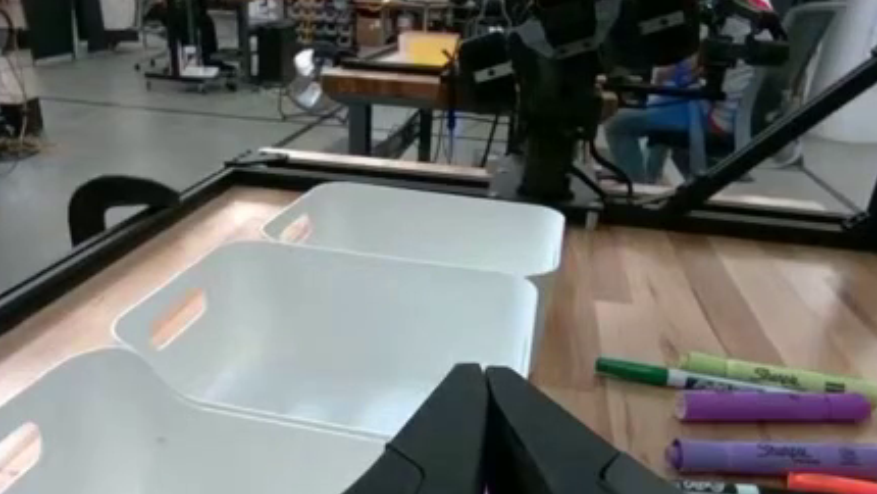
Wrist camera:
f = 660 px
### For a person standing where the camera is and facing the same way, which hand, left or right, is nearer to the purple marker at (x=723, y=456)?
Right

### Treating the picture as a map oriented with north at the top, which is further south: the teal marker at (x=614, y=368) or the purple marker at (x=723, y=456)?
The purple marker

